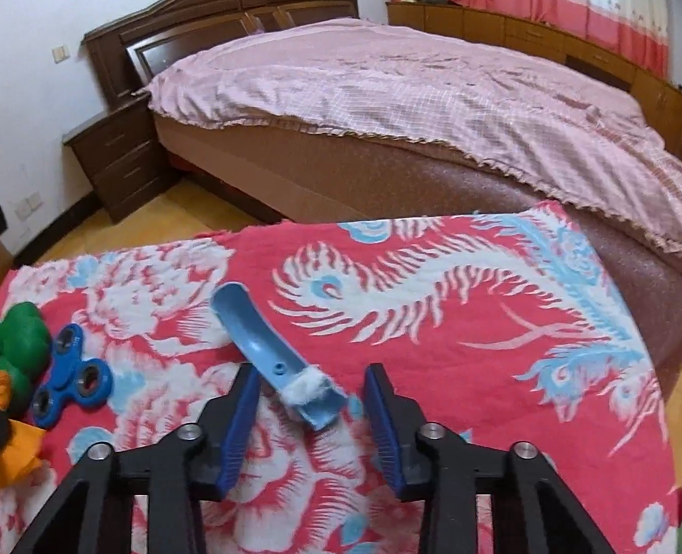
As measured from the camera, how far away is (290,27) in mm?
1547

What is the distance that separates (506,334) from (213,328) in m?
0.147

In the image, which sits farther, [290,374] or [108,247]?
[108,247]

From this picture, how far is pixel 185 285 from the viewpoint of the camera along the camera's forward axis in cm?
17.2

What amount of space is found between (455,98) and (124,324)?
23.90 inches

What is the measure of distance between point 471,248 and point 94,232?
5.524 ft

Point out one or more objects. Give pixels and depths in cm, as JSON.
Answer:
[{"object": "spinner", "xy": [72, 375], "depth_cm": 12.2}, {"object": "light blue curved scoop", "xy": [271, 355], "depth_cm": 12.9}]

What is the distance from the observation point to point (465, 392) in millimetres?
120

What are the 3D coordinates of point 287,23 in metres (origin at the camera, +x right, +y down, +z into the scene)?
(-0.301, -1.649, 1.525)

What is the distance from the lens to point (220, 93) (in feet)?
2.689

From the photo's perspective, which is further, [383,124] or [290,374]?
[383,124]

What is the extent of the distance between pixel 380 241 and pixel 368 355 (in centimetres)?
7.4

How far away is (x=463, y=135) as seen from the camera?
458mm

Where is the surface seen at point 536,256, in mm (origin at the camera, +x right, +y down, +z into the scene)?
(122, -14, 169)

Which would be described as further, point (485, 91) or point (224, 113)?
point (224, 113)

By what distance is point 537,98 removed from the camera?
58.1 cm

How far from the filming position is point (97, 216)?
4.285 feet

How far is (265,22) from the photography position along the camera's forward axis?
4.723 ft
